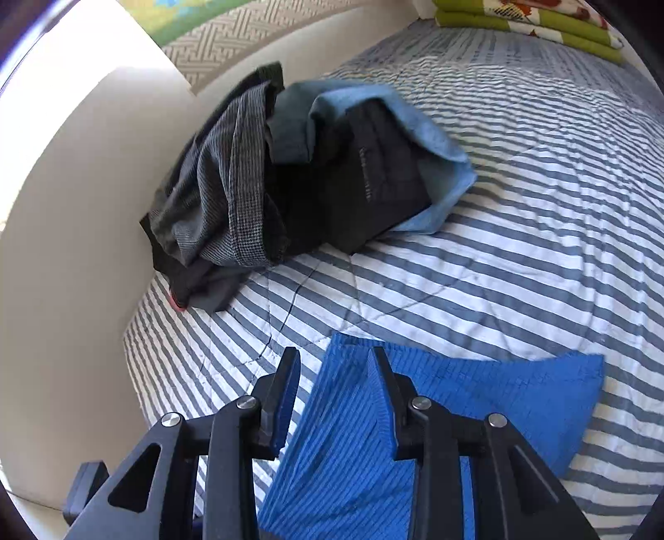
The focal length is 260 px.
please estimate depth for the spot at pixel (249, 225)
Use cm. 21.9 centimetres
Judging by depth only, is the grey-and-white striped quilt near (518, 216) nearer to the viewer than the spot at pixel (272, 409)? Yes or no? No
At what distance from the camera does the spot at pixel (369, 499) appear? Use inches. 5.7 inches
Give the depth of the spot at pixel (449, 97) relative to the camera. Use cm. 30.8 centimetres
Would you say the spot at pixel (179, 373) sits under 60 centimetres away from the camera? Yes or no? Yes
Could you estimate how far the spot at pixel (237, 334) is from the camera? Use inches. 11.3 inches
